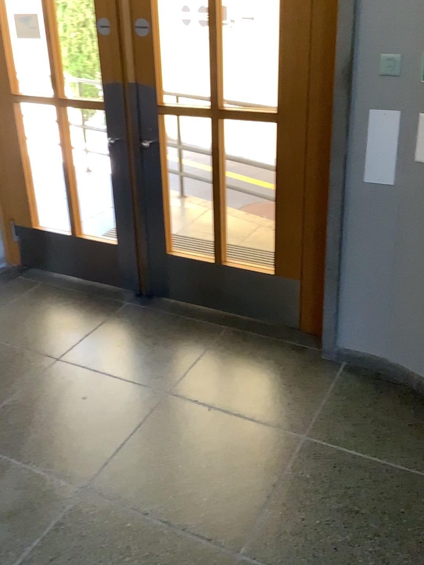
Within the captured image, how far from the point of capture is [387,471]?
2.67 m

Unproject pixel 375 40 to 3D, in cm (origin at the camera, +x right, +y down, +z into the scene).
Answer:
(68, -101, 263)

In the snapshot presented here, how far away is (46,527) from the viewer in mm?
2446

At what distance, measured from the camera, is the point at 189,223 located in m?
4.73

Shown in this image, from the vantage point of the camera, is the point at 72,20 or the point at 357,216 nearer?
the point at 357,216

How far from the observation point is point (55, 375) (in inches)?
130

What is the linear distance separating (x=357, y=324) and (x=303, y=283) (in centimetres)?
38

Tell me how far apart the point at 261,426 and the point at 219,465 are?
1.01 feet

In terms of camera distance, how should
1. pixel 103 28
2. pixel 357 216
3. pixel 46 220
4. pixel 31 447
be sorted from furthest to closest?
pixel 46 220 > pixel 103 28 > pixel 357 216 > pixel 31 447

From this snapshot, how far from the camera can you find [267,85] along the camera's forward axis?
3163 mm

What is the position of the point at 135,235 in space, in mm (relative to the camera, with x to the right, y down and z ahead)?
(-470, -293, 3910)

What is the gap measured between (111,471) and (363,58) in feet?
6.68

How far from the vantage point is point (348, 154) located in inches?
116

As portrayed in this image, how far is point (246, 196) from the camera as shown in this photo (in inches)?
137

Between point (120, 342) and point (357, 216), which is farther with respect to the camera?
point (120, 342)

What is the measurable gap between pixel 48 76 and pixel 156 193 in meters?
0.96

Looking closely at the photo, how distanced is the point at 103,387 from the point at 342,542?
53.9 inches

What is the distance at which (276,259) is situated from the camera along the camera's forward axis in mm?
3534

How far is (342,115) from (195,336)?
1.44 metres

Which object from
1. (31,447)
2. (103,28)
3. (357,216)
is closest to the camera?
(31,447)

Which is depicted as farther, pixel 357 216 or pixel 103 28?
pixel 103 28

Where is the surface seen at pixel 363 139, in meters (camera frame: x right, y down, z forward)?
(0.67, -0.64, 2.83)

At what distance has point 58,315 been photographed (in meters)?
3.86
